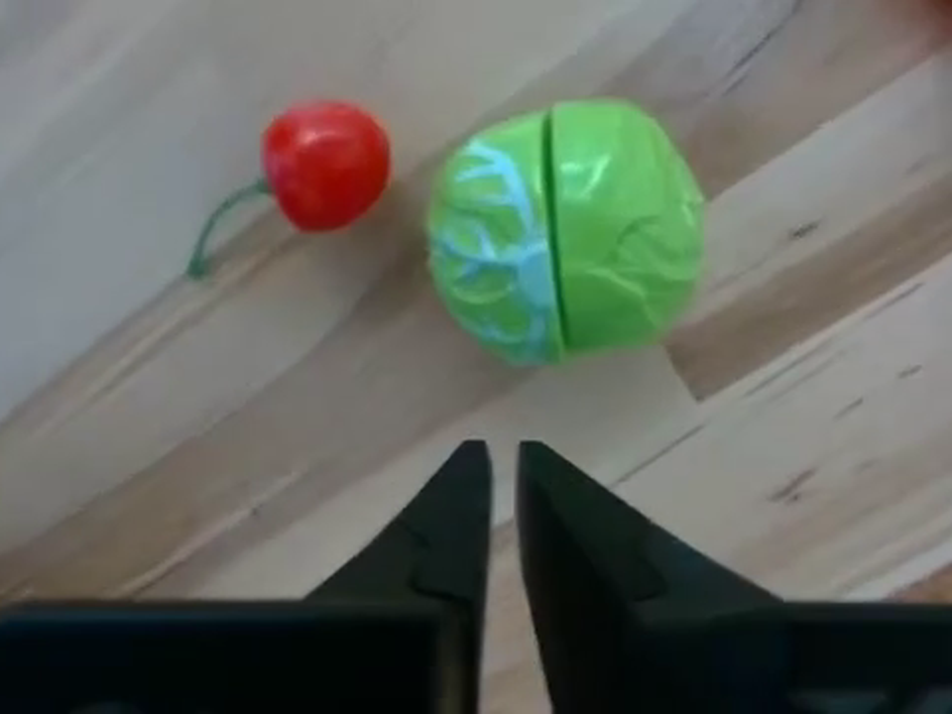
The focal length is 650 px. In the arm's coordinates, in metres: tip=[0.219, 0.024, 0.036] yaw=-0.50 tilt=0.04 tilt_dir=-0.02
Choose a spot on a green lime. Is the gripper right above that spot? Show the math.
Green lime: at (566, 235)
Spot straight below the gripper: (490, 373)
Offset right in the picture ≈ 0.008 m
Offset up in the picture ≈ 0.039 m
Picture right, in the arm's axes = (cos(yaw), sin(yaw)) = (cos(-0.50), sin(-0.50)) = (0.878, -0.479)
Picture up, in the arm's axes = (-sin(yaw), cos(yaw)) = (0.479, 0.878)
Move = offset right × picture right + offset up × picture up = 0.008 × (0.878, -0.479) + 0.039 × (0.479, 0.878) = (0.026, 0.030) m
Goal = tip + move = (0.219, 0.024) + (0.026, 0.030) = (0.245, 0.054) m
Distance to move = √(0.026² + 0.030²) = 0.040 m
Lined up (within 0.02 m)? 0.040 ≥ 0.02, so no
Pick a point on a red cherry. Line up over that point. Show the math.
Red cherry: at (328, 163)
Spot straight below the gripper: (490, 373)
Offset right in the picture ≈ -0.034 m
Offset up in the picture ≈ 0.050 m
Picture right, in the arm's axes = (cos(yaw), sin(yaw)) = (cos(-0.50), sin(-0.50)) = (0.878, -0.479)
Picture up, in the arm's axes = (-sin(yaw), cos(yaw)) = (0.479, 0.878)
Move = offset right × picture right + offset up × picture up = -0.034 × (0.878, -0.479) + 0.050 × (0.479, 0.878) = (-0.006, 0.060) m
Goal = tip + move = (0.219, 0.024) + (-0.006, 0.060) = (0.213, 0.084) m
Distance to move = √((-0.006)² + 0.060²) = 0.060 m
Lined up already (within 0.02 m)? 0.060 ≥ 0.02, so no
